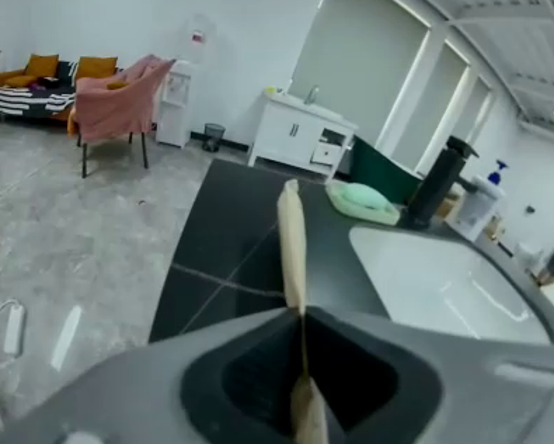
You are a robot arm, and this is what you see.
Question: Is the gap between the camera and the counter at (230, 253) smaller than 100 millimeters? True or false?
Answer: False

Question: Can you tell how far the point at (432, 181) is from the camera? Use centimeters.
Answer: 34.1 centimeters

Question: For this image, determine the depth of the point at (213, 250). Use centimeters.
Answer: 18.4 centimeters

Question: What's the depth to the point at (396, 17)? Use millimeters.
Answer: 1647 millimeters

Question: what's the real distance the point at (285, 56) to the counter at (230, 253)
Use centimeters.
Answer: 242.8 centimeters

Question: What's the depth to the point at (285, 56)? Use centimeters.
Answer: 185.5 centimeters

